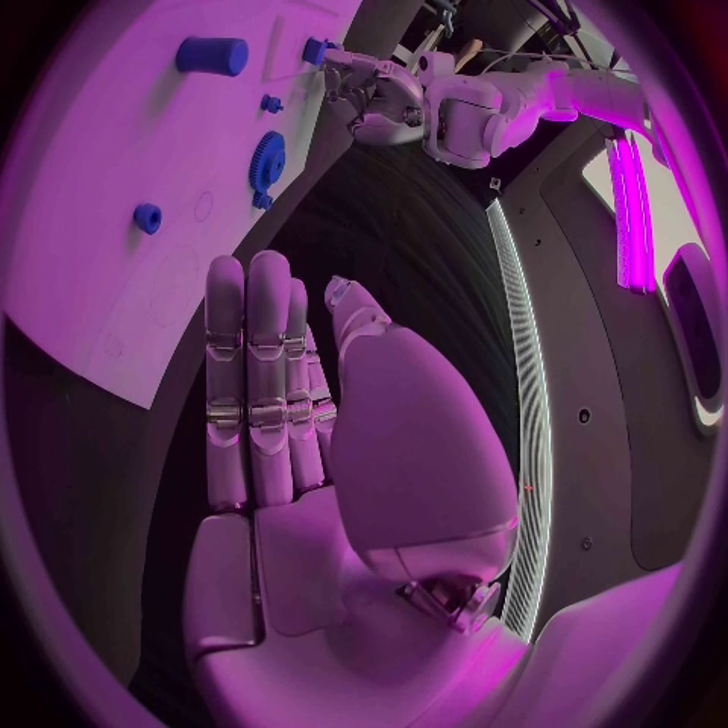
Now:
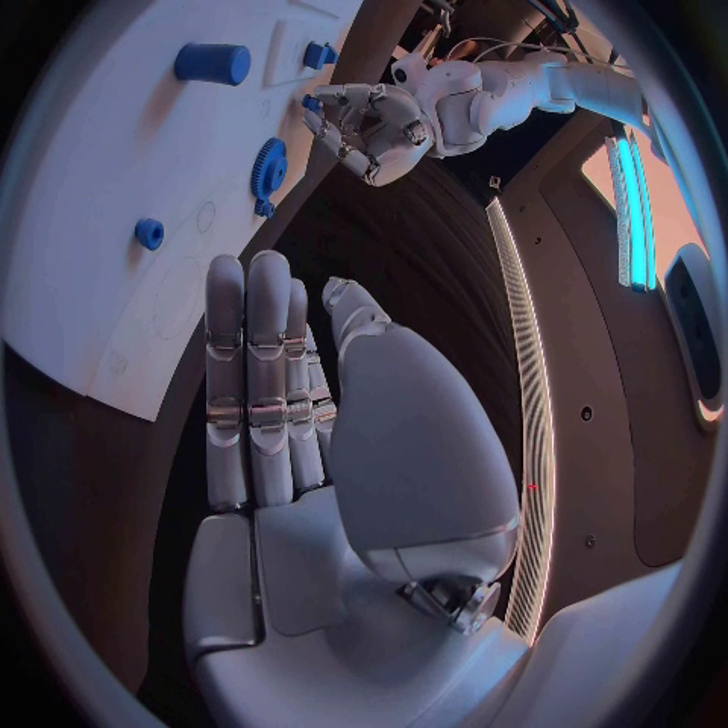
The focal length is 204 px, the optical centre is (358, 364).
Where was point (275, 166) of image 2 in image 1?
[273, 158]
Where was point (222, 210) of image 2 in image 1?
[220, 200]
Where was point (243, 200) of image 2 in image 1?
[241, 192]
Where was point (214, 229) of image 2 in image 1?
[212, 219]
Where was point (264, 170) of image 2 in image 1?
[262, 163]
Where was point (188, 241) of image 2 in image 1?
[186, 229]
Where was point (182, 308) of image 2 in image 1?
[179, 296]
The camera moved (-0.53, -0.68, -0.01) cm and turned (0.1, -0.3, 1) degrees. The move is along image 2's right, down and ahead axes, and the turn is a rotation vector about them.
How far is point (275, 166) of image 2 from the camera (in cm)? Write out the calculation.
Match in image 1: (273, 158)
Lens distortion: too large to triangulate
Estimated depth ~ 18.0 cm
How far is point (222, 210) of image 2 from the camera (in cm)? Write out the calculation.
Match in image 1: (220, 200)
Lens distortion: too large to triangulate
Estimated depth ~ 15.2 cm
